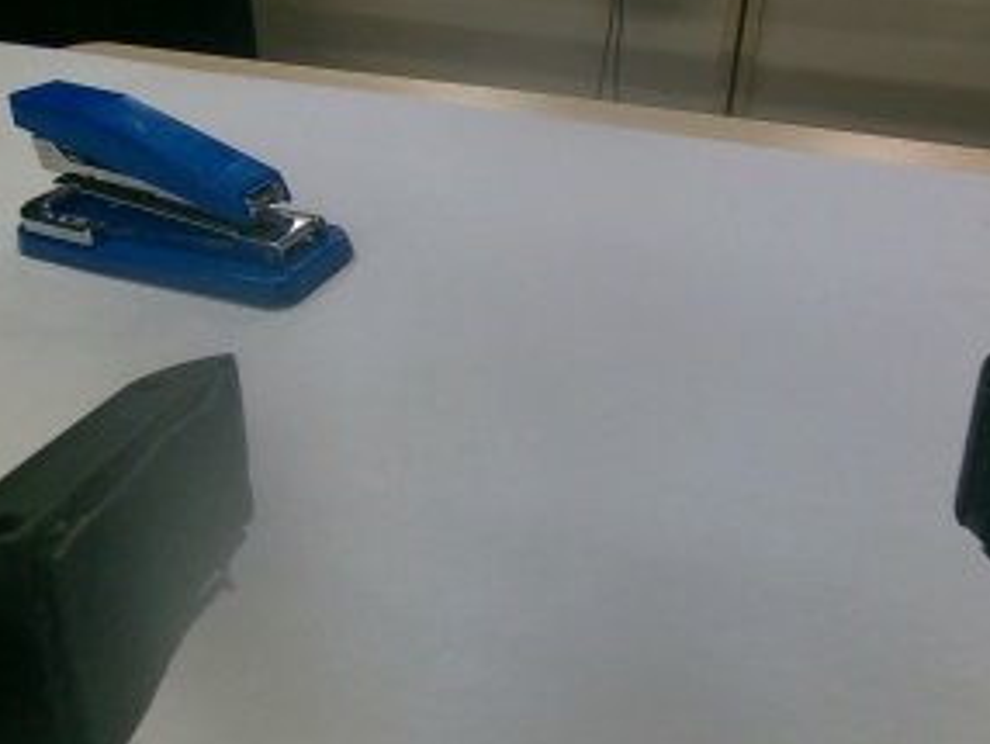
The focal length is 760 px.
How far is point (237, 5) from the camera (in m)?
1.286
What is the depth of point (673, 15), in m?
1.398
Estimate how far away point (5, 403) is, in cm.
22.3
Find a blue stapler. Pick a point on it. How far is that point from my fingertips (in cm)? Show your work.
Where the fingertips would meet: pixel (591, 375), depth ≈ 11.2 cm
Blue stapler: pixel (164, 212), depth ≈ 27.7 cm
Forward = object depth − fingertip depth = 27.7 − 11.2 = 16.5 cm
Right of the fingertips ≈ -14.4 cm
Down from the fingertips ≈ -5.0 cm
Straight-line distance = √(forward² + right² + down²) = √(16.5² + (-14.4)² + (-5.0)²) = 22.5 cm
